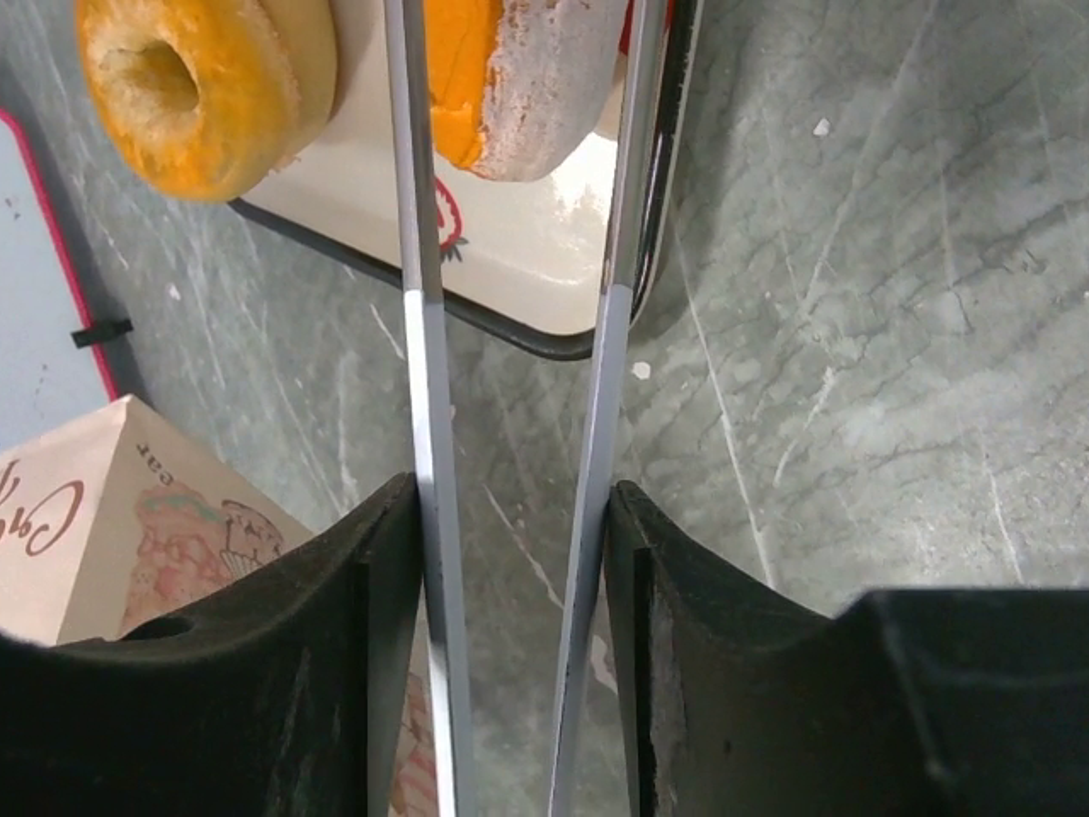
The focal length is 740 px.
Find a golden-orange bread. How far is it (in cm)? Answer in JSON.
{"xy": [210, 72], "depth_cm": 22.9}
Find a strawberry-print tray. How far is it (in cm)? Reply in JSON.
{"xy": [519, 230], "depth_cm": 26.3}
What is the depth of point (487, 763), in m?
0.453
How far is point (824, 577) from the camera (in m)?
0.241
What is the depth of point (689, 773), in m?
0.062
